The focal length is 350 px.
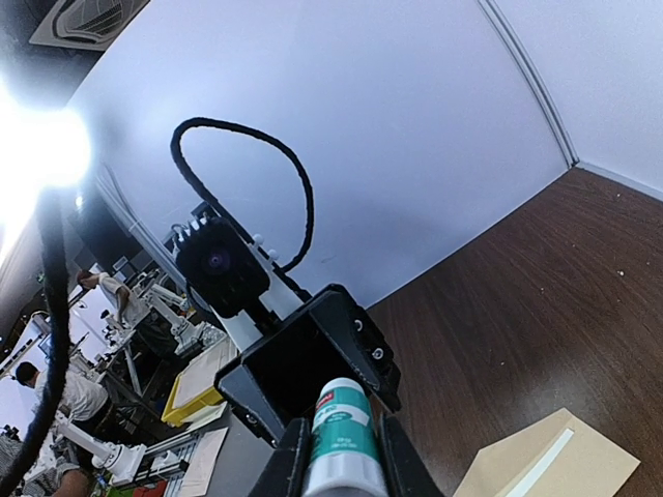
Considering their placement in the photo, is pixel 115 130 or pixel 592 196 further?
pixel 115 130

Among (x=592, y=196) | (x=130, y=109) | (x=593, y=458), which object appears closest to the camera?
(x=593, y=458)

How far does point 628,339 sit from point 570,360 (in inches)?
3.45

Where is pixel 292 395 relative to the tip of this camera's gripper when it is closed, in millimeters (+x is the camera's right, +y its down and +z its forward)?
(-28, 35, 106)

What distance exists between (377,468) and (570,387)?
0.43m

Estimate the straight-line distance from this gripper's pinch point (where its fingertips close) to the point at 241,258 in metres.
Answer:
0.12

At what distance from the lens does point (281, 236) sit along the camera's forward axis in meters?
0.82

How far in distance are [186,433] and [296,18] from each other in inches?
43.22

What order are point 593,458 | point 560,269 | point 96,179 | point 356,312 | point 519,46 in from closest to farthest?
point 356,312
point 593,458
point 560,269
point 519,46
point 96,179

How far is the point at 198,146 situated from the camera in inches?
29.00

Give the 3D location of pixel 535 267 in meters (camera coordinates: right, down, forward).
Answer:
(0.362, 0.039, 0.572)

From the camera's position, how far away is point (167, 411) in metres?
0.95

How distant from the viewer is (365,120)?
73.6 centimetres

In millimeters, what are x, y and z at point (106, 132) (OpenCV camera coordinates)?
(-576, -286, 718)

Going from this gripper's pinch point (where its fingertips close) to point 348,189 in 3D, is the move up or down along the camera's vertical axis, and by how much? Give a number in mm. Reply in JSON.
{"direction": "up", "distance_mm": 182}

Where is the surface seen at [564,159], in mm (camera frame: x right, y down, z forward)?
(593, -225, 767)

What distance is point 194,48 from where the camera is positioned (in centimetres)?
65.8

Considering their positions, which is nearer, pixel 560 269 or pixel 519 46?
pixel 560 269

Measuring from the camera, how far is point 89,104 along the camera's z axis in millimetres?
687

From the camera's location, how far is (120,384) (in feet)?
9.65

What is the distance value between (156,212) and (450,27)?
825 millimetres

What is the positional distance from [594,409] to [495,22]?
2.568 feet

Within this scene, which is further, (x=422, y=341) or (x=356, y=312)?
(x=422, y=341)

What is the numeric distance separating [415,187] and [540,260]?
0.33 m

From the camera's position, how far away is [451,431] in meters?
0.43

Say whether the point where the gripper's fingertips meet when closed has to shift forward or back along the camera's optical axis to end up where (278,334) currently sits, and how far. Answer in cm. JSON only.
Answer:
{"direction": "forward", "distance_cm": 10.1}

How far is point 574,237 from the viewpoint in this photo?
55.0cm
